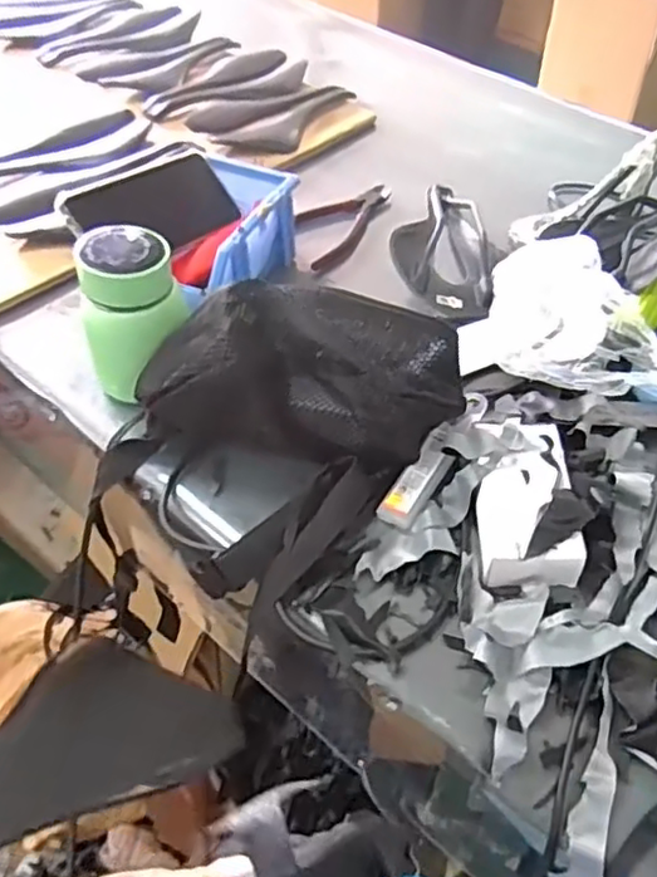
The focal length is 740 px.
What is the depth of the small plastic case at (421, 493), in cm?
52.0
